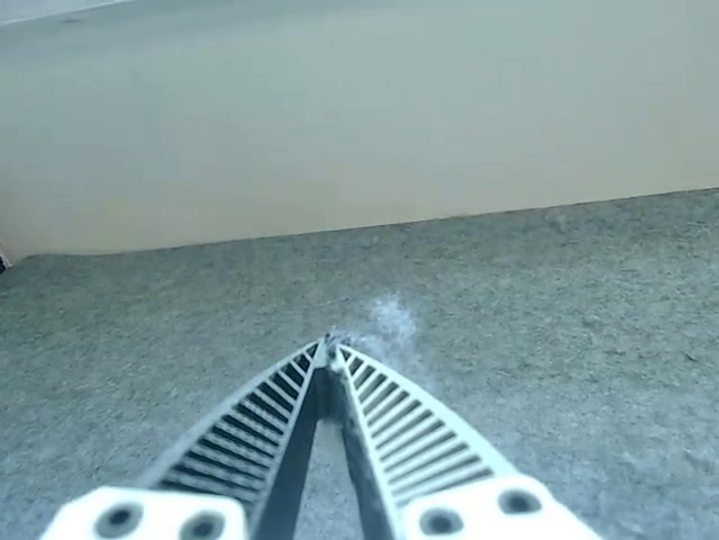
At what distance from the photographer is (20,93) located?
480mm

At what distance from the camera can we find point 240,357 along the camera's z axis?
39.7 cm

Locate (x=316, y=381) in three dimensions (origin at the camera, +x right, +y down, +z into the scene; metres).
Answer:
(-0.010, 0.027, 0.121)

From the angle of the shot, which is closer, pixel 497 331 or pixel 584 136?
pixel 497 331

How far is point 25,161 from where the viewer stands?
0.521 metres

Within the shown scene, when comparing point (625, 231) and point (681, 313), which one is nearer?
point (681, 313)

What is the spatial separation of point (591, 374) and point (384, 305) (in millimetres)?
162

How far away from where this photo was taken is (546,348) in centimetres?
35.3

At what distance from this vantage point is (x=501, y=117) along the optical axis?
45.9 cm

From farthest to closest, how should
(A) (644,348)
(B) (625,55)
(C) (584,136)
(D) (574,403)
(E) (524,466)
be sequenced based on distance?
(C) (584,136) > (B) (625,55) > (A) (644,348) > (D) (574,403) > (E) (524,466)

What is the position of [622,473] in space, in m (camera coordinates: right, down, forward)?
(0.141, 0.109, 0.272)

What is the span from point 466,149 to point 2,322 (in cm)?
47.9

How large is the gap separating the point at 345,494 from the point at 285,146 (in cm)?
32.6

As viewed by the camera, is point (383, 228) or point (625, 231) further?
point (383, 228)

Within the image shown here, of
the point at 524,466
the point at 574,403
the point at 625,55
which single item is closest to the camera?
the point at 524,466

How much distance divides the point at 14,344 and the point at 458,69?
1.535 ft

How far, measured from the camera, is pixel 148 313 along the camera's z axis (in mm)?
466

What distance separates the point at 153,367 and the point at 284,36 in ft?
0.968

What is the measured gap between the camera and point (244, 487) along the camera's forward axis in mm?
84

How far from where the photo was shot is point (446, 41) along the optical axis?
1.396ft

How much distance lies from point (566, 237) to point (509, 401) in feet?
0.649

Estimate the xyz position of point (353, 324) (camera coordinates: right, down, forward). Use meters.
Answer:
(-0.005, 0.044, 0.406)

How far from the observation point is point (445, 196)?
50.8cm
